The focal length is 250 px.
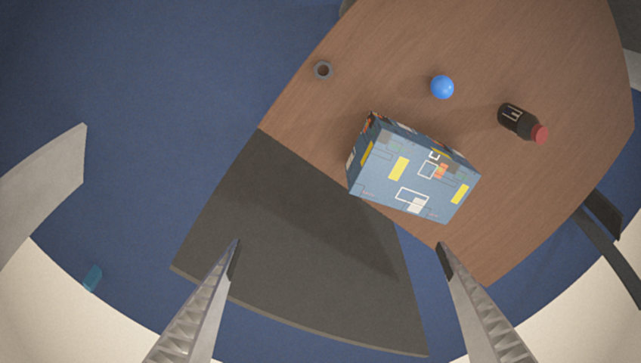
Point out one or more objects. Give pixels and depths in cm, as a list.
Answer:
- bottle (521,123): 28.7 cm
- box (408,170): 31.9 cm
- ball (441,87): 30.4 cm
- nut (326,75): 32.2 cm

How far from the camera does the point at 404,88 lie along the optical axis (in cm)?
34.0

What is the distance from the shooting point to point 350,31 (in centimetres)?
30.0

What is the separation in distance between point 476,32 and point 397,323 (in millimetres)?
798

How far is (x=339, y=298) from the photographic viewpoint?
619mm

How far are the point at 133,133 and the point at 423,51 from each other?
58.61 inches

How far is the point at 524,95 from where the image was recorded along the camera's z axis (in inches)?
12.80

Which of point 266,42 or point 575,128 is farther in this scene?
point 266,42

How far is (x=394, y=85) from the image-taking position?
33.9 cm

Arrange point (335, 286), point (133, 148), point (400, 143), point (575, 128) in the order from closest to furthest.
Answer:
point (400, 143) → point (575, 128) → point (335, 286) → point (133, 148)

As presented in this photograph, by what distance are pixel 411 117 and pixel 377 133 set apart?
104 mm

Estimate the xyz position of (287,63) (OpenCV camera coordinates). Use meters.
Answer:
(-0.141, -0.507, 0.975)

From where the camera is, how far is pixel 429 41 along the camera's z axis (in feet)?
0.982

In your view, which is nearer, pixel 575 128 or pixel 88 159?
pixel 575 128

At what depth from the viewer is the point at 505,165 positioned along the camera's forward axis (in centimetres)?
40.2

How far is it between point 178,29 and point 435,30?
1118 millimetres

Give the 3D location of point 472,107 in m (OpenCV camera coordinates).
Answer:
(0.254, -0.124, 0.347)

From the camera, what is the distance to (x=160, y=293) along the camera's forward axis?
2.035 metres
